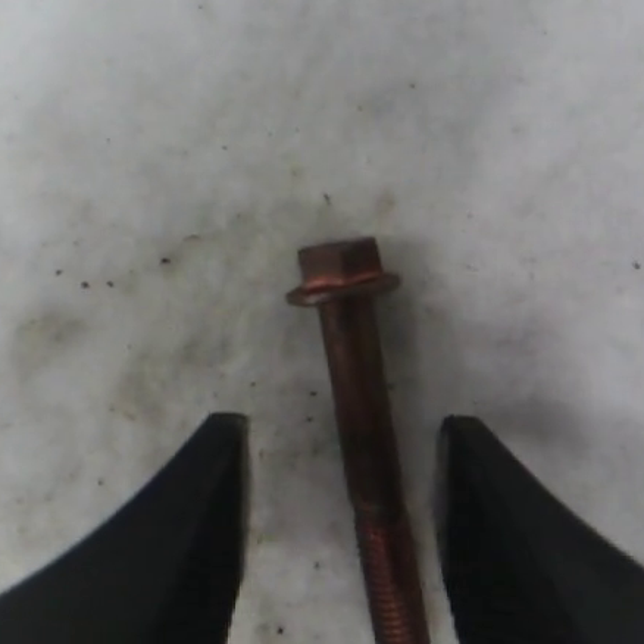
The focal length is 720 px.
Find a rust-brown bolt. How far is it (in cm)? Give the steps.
Location: (343, 272)
Edges: (339, 243), (369, 608)
Apparent span = √((369 − 339)² + (608 − 243)²) = 366 px
Physical span ≈ 6.5 cm
Depth = focal length × physical span / apparent span = 720 × 6.5 / 366 = 12.8 cm
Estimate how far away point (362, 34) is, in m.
0.14
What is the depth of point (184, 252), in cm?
13.6
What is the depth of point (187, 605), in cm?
7.6
